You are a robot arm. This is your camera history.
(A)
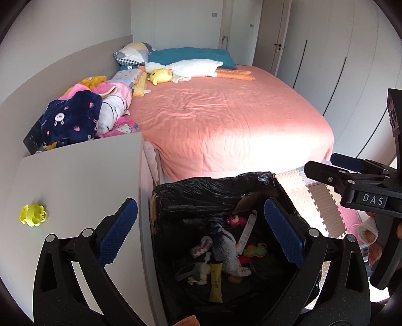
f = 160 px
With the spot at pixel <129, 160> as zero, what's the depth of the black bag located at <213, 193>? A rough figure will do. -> 10 centimetres
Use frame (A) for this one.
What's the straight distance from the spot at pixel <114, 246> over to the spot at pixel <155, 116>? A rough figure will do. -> 87 centimetres
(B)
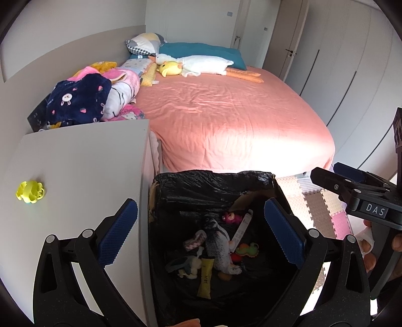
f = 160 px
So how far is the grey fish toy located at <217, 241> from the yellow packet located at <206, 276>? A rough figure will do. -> 11 centimetres
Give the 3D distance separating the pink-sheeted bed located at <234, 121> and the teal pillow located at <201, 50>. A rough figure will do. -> 113 centimetres
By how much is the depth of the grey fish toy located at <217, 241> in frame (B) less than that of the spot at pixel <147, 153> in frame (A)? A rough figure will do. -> 25 centimetres
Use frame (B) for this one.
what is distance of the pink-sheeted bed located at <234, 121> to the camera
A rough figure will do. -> 88 centimetres
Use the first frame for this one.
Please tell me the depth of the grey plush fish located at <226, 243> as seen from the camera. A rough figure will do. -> 39 centimetres
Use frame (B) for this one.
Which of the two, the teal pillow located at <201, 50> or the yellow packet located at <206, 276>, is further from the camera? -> The teal pillow
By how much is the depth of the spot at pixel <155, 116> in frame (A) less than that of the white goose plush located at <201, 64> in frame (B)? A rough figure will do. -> 40 centimetres
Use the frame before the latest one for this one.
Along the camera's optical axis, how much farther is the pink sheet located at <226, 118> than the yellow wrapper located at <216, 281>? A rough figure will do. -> 57 centimetres
